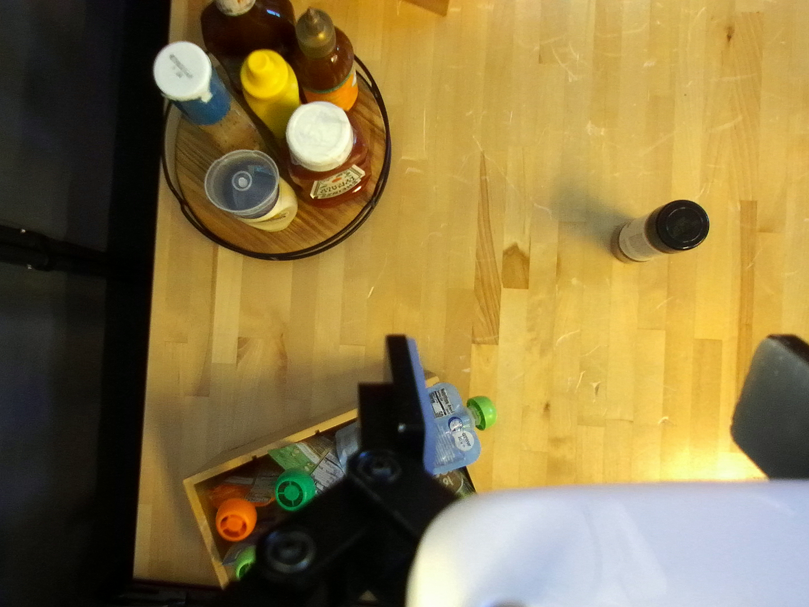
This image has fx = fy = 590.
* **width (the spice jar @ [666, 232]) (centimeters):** 4
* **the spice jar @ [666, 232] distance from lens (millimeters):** 510
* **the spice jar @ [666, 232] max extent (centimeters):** 10
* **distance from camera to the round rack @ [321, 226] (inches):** 25
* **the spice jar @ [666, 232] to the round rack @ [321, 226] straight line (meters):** 0.32
